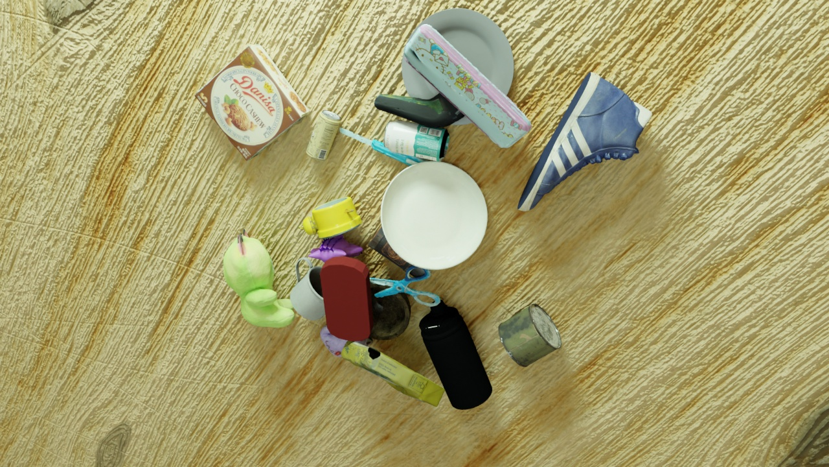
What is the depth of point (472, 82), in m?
0.83
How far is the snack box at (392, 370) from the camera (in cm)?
111.1
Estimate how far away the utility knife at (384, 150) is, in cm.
102.0
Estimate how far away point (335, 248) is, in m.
1.05
